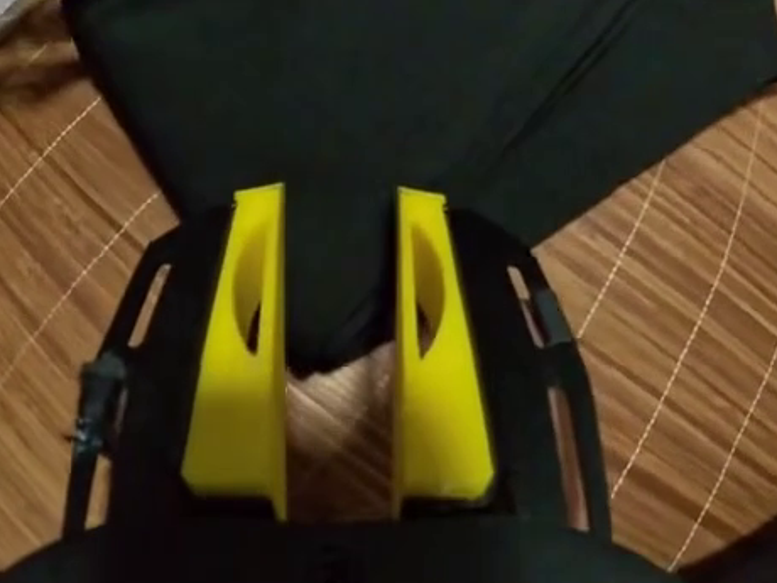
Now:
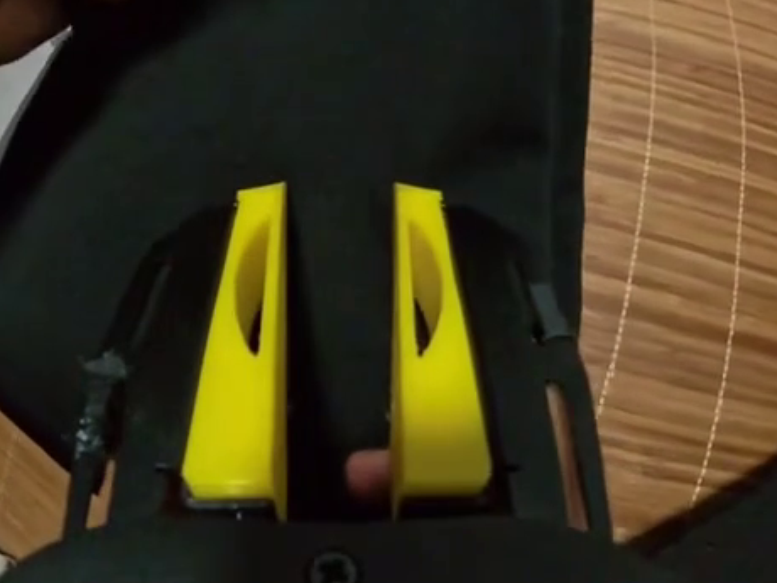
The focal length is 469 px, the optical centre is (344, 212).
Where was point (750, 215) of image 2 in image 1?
[693, 358]
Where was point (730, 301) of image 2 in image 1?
[640, 435]
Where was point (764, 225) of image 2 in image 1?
[702, 372]
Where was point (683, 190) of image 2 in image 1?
[638, 311]
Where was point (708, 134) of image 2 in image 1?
[684, 263]
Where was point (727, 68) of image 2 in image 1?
[728, 202]
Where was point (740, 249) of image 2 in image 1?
[670, 388]
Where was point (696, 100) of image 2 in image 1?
[686, 225]
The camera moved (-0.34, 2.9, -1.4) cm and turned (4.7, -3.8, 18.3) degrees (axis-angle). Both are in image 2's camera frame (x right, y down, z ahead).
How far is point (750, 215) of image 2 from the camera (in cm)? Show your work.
Same point in image 1: (693, 358)
Lens distortion: too large to triangulate
Depth ≈ 21.3 cm
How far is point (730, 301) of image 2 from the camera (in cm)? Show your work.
Same point in image 1: (640, 435)
Lens distortion: too large to triangulate
Depth ≈ 20.0 cm
